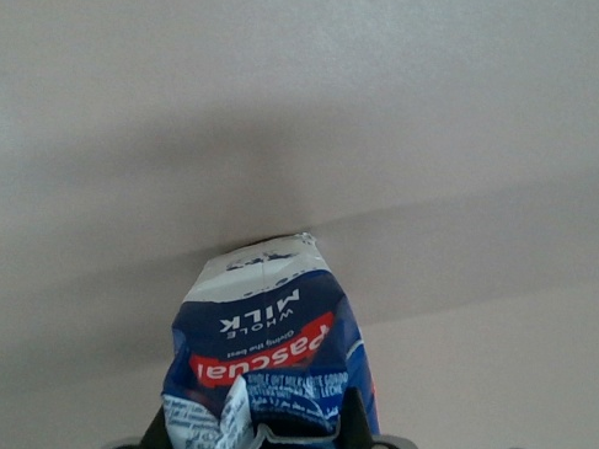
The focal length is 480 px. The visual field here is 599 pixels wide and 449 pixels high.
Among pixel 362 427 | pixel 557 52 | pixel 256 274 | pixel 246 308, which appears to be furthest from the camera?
pixel 557 52

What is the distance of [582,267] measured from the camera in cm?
31.8

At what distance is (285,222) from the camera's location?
1.015 ft

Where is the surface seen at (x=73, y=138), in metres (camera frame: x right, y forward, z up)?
(-0.141, 0.295, 0.053)

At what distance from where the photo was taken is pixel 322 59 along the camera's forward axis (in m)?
0.282

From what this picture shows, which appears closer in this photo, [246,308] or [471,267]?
[246,308]

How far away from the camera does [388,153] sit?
29.7cm

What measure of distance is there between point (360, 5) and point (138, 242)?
20.1cm

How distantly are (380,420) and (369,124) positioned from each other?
21.6cm

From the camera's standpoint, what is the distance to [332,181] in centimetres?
30.2

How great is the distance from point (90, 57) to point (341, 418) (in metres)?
0.252

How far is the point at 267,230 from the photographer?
311 mm

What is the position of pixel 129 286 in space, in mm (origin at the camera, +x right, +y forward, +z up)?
(-116, 322, -42)

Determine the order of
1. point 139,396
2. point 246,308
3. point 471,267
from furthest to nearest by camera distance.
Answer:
point 139,396 → point 471,267 → point 246,308

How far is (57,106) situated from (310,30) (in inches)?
6.29

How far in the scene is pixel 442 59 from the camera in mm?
282

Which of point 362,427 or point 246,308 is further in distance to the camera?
point 246,308

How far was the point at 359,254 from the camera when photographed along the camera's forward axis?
31.5 centimetres

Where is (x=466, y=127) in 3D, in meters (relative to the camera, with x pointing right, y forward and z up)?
(0.102, 0.293, 0.059)

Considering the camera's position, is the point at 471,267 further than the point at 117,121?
Yes

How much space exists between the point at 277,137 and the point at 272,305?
0.125 m

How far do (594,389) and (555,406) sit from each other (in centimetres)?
3.0

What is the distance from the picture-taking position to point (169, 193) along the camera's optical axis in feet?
0.998
